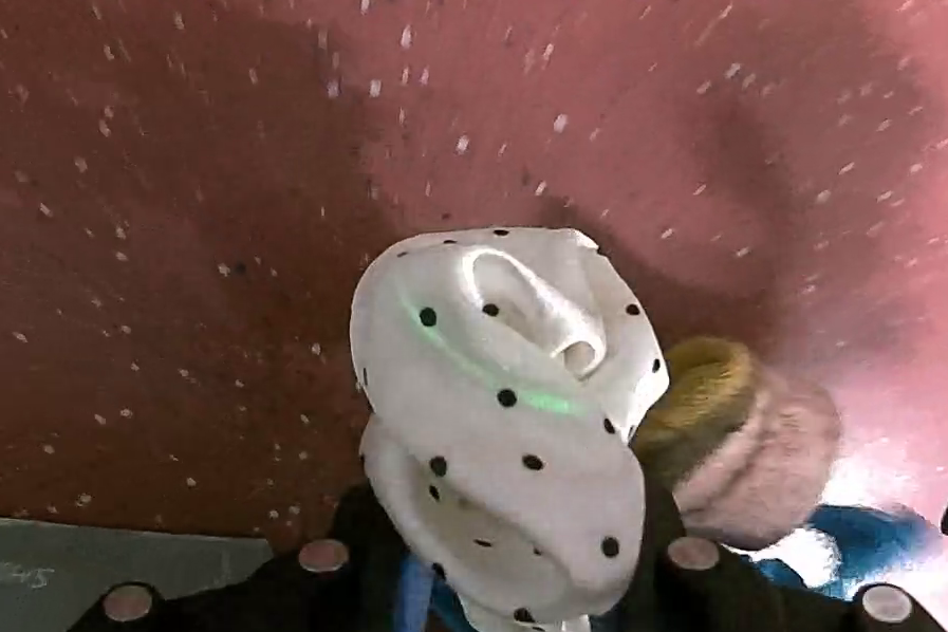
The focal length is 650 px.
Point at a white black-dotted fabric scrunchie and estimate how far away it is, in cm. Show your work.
Location: (510, 370)
Opposite edges: (363, 442), (627, 442)
Apparent span = 627 - 363 = 264 px
Real span ~ 3.4 cm
Depth = focal length * real span / apparent span = 650 * 3.4 / 264 = 8.4 cm
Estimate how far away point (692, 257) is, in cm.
20.1
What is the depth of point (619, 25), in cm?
18.9
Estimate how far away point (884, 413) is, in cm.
23.5
